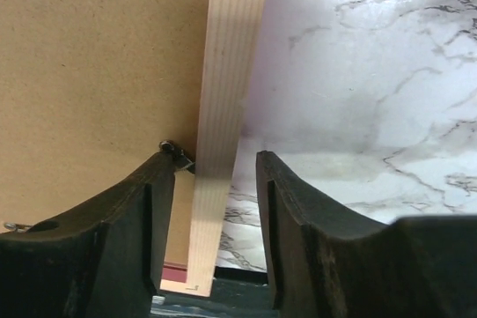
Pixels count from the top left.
Relative to the gripper, how far over to the left or right is the clip at (x=176, y=151)? In centimeters, please.
Answer:
Best guess: 1.7 cm to the left.
